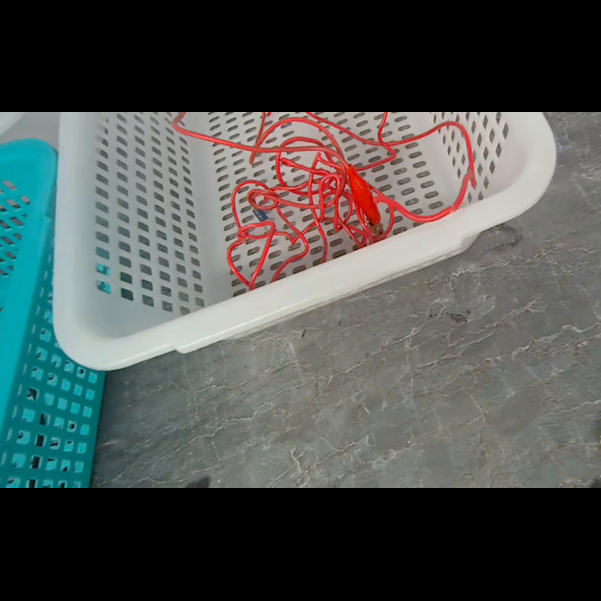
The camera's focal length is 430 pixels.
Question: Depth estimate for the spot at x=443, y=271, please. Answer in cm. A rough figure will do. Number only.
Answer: 29

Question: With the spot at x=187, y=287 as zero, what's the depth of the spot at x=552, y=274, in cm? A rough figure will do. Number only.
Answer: -6

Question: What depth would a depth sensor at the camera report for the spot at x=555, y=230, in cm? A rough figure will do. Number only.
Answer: 27

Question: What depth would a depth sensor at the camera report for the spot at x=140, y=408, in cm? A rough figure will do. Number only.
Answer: 34

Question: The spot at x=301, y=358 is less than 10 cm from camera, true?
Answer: no

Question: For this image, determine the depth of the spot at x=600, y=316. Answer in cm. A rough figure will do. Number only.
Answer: 24

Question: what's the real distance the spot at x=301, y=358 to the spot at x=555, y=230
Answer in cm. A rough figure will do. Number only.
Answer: 20

